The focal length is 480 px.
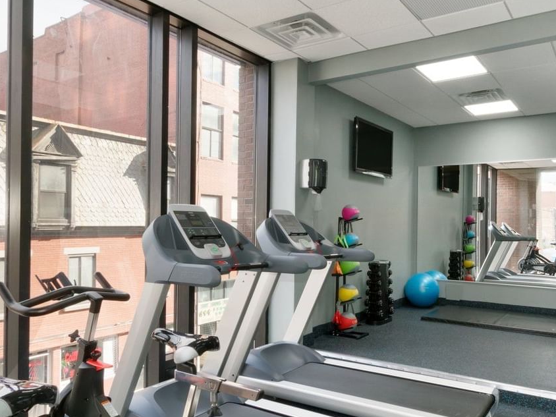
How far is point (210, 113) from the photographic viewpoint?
432 centimetres

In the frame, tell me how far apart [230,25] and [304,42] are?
2.35ft

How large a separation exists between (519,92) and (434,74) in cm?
125

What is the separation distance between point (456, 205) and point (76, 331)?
6.01 metres

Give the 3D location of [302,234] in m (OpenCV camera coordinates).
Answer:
(0.19, 0.20, 3.74)

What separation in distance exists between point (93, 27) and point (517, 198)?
562 centimetres

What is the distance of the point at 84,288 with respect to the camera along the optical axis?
2060mm

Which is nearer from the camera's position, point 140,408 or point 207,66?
point 140,408

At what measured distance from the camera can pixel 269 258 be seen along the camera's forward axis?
2901mm

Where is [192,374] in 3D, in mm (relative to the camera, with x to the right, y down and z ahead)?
(-289, 564, 1625)

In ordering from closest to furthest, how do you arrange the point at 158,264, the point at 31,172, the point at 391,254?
the point at 158,264
the point at 31,172
the point at 391,254

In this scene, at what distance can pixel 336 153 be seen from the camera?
18.4 ft

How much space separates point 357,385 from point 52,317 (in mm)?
2075

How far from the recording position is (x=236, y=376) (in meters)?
3.25

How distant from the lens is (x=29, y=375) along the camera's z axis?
288 centimetres

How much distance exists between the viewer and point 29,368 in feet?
9.43

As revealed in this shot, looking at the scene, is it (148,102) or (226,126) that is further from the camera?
(226,126)

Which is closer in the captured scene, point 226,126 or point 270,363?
point 270,363

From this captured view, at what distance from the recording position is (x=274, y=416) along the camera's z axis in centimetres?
280

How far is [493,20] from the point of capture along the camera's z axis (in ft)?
12.4

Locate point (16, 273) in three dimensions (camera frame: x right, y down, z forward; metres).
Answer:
(-1.49, 0.37, 2.80)

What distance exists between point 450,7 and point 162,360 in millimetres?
3446

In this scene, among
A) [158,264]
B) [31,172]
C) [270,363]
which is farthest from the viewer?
[270,363]
